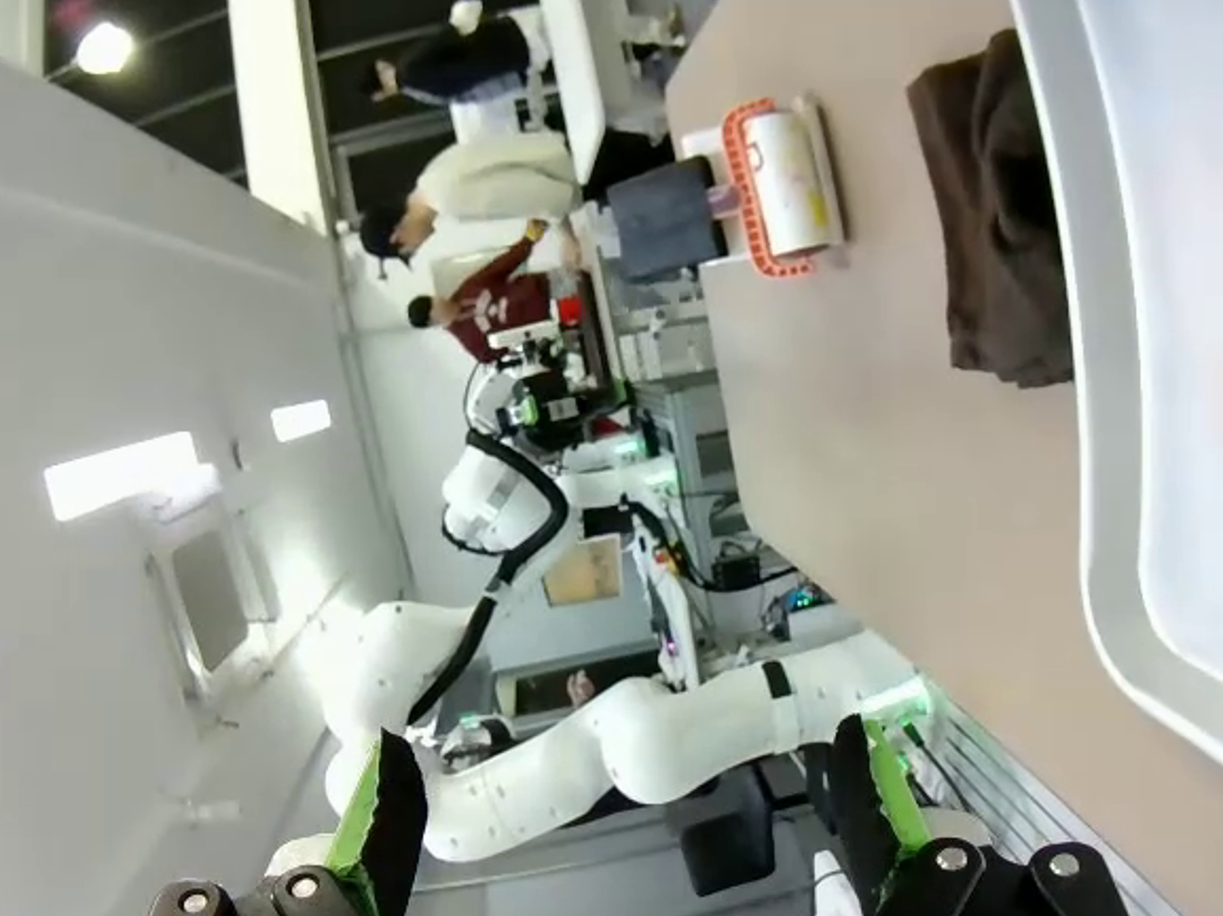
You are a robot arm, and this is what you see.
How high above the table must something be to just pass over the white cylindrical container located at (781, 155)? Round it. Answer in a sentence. It reaches 5 centimetres.
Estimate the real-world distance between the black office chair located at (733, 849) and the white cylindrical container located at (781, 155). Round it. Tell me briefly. Estimated: 285 centimetres.
